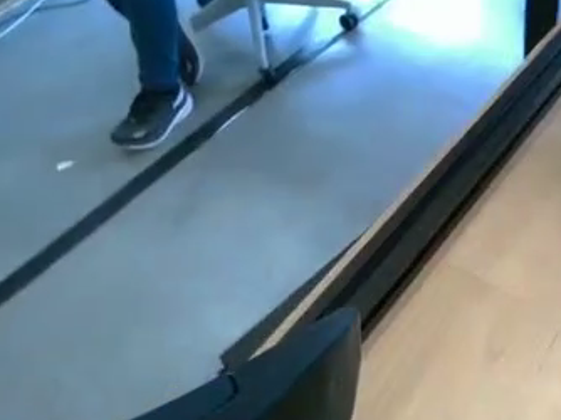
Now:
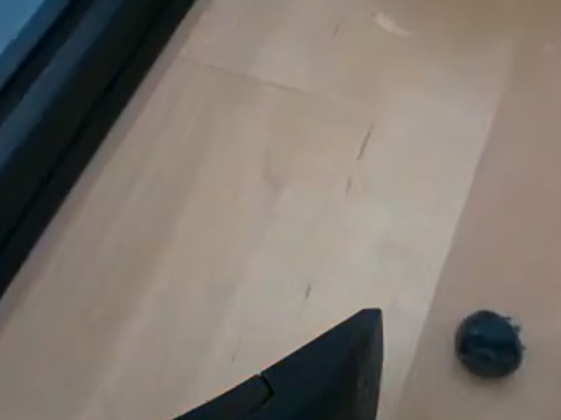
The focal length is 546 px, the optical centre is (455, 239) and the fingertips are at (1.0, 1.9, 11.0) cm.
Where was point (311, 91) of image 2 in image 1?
[523, 297]
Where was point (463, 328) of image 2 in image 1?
out of view
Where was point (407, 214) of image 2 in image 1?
out of view
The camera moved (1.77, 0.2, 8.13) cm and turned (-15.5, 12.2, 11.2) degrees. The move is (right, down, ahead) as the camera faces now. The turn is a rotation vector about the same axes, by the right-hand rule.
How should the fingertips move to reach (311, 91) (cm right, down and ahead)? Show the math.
In image 1: (523, 297)
Lens distortion: small
With the camera's turn undone = (523, 297) rotated by (15.5, -12.2, -11.2) degrees = (402, 146)
Parallax in x = 402 - 311 = 91 px
Pixels from centre = 402 - 455 = -53 px
Depth = (focal length * move right - pixels from centre * move ahead) / parallax = (546 * 1.77 - (-53) * 8.13) / 91 = (966.42 - (-430.89)) / 91 = 1397.31 / 91 = 15.4 cm
Right of the camera = (x - centre x) * depth / focal length = (311 - 455) * 15.4 / 546 = -4.1 cm
Down from the camera = (y - centre y) * depth / focal length = (91 - 239) * 15.4 / 546 = -4.2 cm
From the fingertips = (right, down, depth) - fingertips = (-4.1, -4.2, 15.4) - (1.0, 1.9, 11.0) = (-5.1, -6.1, 4.4) cm
Is that point where the fingertips would close? no
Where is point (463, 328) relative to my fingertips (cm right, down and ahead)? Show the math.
In image 1: out of view, so can't triangulate
Depth: about 12.3 cm
Right of the camera = (x - centre x) * depth / focal length = (463 - 455) * 12.3 / 546 = 0.2 cm
Down from the camera = (y - centre y) * depth / focal length = (328 - 239) * 12.3 / 546 = 2.0 cm
From the fingertips = (right, down, depth) - fingertips = (0.2, 2.0, 12.3) - (1.0, 1.9, 11.0) = (-0.8, 0.1, 1.3) cm
Is that point where the fingertips would close? maybe
